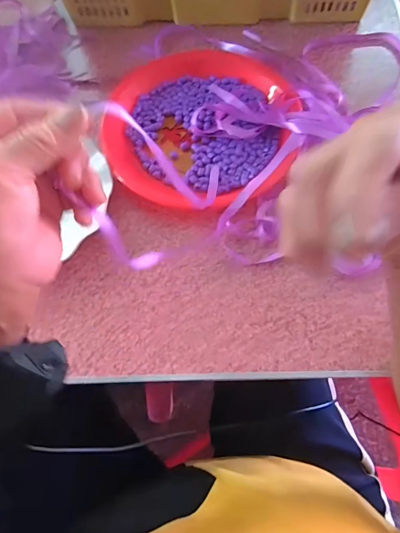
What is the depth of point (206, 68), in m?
0.401
